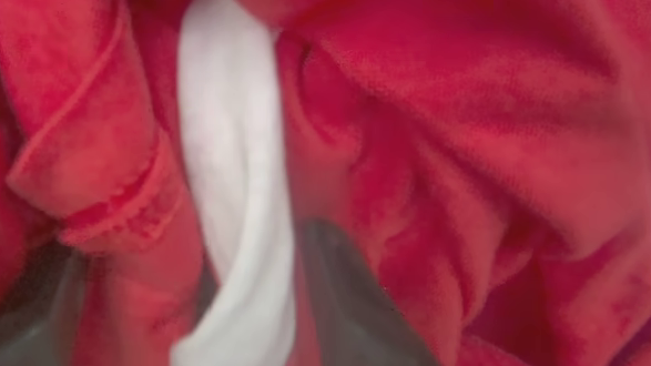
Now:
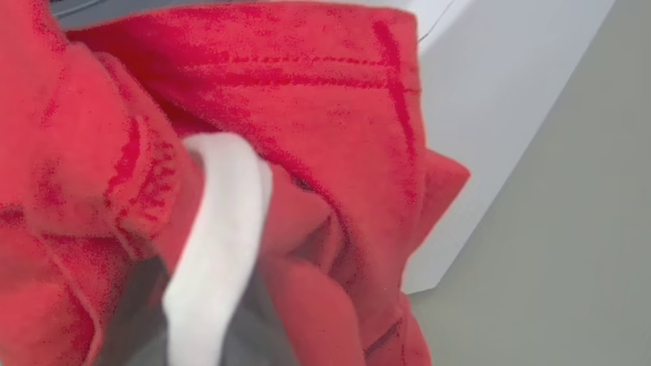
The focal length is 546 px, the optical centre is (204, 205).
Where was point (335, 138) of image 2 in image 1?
moved
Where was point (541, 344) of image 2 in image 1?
out of view
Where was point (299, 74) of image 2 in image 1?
moved
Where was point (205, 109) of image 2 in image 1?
moved
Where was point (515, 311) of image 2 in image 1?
out of view
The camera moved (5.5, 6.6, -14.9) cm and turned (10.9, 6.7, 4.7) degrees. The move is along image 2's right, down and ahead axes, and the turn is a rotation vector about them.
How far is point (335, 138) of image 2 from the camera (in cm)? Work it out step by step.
Match in image 1: it moved, so can't triangulate
Depth by eye ≈ 12.7 cm
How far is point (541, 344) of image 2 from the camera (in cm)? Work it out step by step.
Match in image 1: out of view, so can't triangulate
Depth by eye ≈ 51.3 cm
